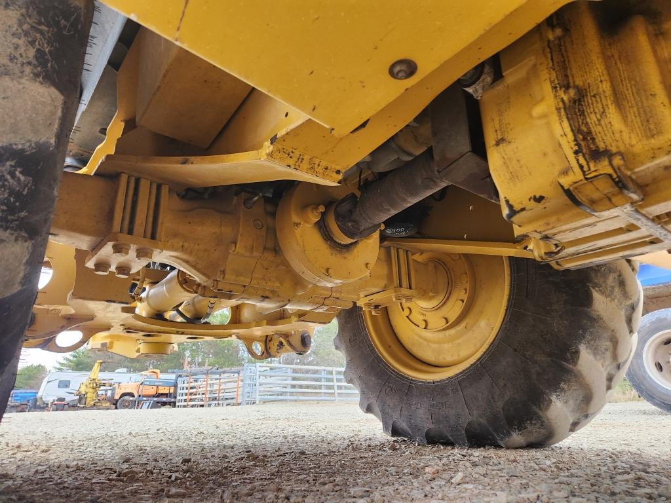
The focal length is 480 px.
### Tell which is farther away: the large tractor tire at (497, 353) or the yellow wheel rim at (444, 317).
The yellow wheel rim sits farther back.

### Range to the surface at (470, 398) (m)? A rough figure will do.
About 1.91 m.

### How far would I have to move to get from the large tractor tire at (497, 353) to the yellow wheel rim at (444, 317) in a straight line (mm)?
They're about 332 mm apart.

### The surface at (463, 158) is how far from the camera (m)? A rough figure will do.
Roughly 1.22 m.

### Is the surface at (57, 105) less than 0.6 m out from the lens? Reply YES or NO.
NO.

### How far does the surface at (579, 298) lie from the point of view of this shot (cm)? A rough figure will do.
Estimated at 175 cm.

